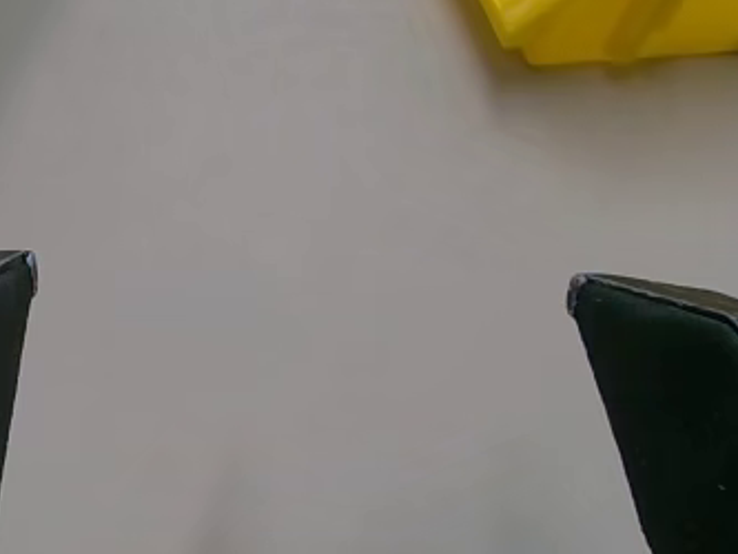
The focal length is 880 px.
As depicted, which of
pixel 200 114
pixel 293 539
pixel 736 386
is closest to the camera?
pixel 736 386

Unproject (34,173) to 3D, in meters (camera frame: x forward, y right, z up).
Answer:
(0.261, -0.104, 0.032)

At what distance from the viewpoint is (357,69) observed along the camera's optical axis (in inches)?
12.45

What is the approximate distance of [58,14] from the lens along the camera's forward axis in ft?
0.986

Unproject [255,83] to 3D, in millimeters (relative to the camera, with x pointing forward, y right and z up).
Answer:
(303, -40, 68)

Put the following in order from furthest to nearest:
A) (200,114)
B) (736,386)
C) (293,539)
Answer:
(200,114) > (293,539) > (736,386)

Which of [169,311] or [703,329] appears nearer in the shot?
[703,329]

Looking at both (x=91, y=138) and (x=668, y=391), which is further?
(x=91, y=138)

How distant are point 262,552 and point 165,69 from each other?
0.168 meters

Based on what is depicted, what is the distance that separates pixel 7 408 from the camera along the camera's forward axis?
8.7 cm

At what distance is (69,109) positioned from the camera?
10.96 inches

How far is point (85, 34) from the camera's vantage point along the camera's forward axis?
0.298 meters

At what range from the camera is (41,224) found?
0.828 ft

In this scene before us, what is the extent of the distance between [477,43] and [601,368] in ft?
0.838

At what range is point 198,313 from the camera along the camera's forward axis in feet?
0.812

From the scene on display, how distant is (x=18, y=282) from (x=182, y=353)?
0.149 m

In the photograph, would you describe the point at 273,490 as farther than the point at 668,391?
Yes

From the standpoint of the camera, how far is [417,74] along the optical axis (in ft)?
1.054

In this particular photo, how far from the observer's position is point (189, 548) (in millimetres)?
211

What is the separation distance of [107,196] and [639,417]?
205 millimetres

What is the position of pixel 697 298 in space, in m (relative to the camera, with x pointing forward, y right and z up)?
(0.090, 0.031, -0.002)
